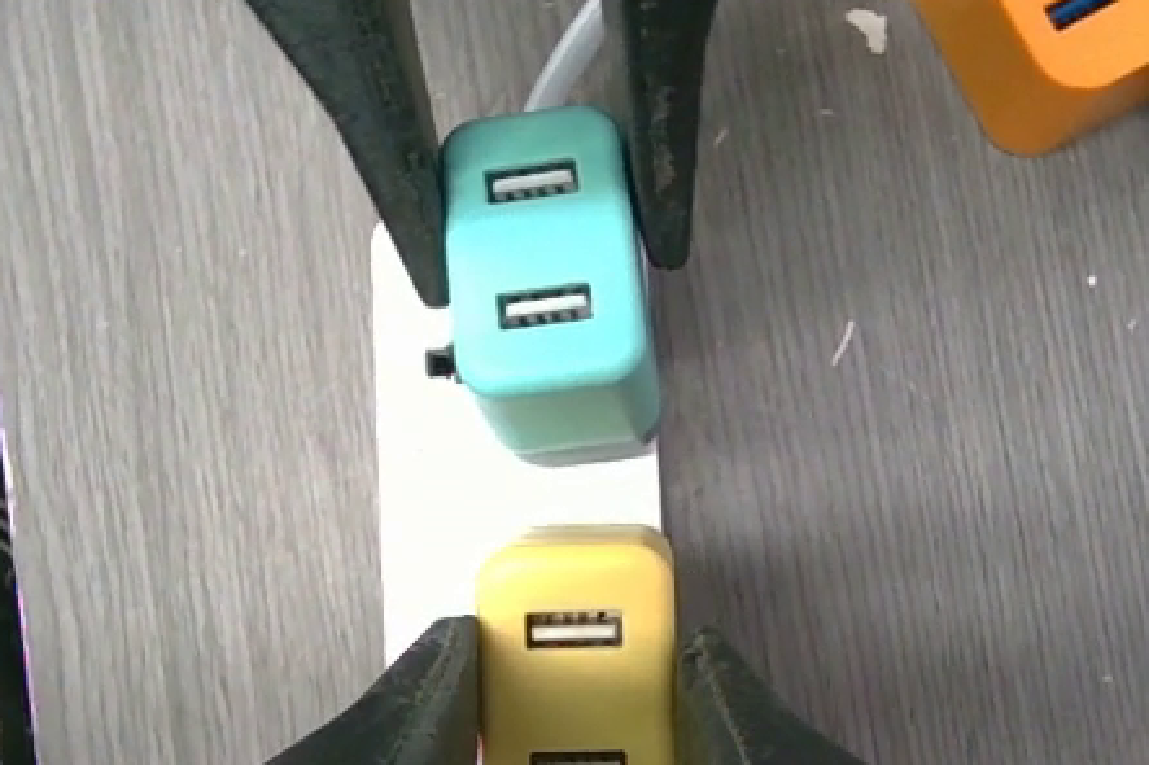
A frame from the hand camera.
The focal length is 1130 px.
Prompt: Is the teal plug at column 551, row 338 under 40 millimetres wide? Write 1 for yes and 0 for no.
Response: 1

Prompt: Which way does the yellow plug at column 574, row 597 have to go in the picture to reach the teal plug at column 551, row 338? Up or down?
Response: Up.

